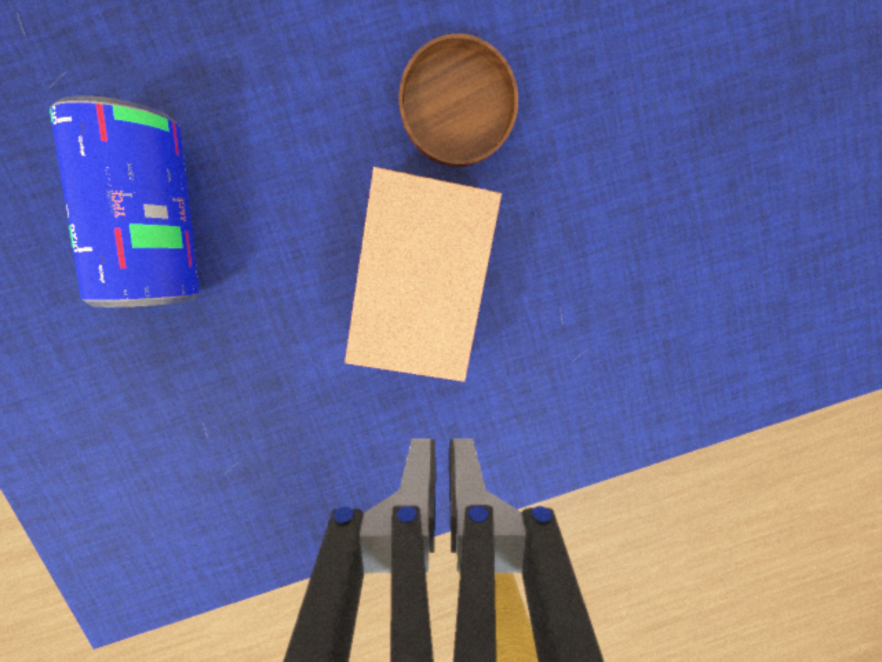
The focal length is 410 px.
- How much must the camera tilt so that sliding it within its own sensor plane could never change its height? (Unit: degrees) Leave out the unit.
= 11
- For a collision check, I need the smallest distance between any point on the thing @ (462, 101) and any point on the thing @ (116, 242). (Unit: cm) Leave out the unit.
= 15
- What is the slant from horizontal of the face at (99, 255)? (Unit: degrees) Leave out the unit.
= 4
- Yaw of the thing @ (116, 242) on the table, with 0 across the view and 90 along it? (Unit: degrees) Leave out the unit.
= 89
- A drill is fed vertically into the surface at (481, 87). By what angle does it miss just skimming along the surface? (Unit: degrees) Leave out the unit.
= 90
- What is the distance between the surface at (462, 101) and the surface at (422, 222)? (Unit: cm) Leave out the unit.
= 11
